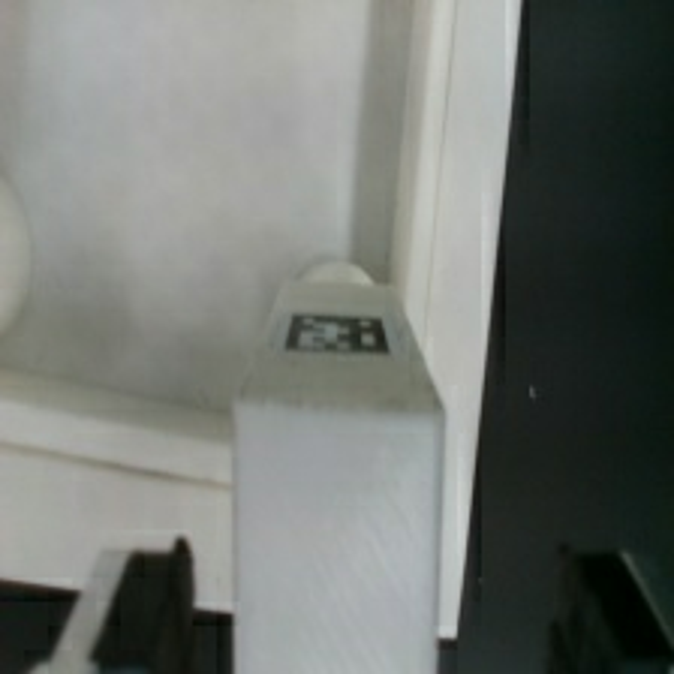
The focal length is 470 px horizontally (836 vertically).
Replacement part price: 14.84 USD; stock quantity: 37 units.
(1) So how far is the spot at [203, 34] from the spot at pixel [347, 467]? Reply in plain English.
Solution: Straight-line distance, the spot at [203, 34] to the spot at pixel [347, 467]: 0.118 m.
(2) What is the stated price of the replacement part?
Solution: The stated price of the replacement part is 14.84 USD.
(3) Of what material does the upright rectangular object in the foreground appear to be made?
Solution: It appears to be made of plastic.
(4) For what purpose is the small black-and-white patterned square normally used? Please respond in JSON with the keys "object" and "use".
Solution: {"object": "black-and-white patterned square", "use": "allowing a camera to identify an object and track its position and orientation"}
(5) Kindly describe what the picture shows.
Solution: The picture shows a white rectangular block bearing a black-and-white patterned tag, positioned at the corner of a white, raised-edged piece on a dark surface, with blurred gripper fingers on either side.
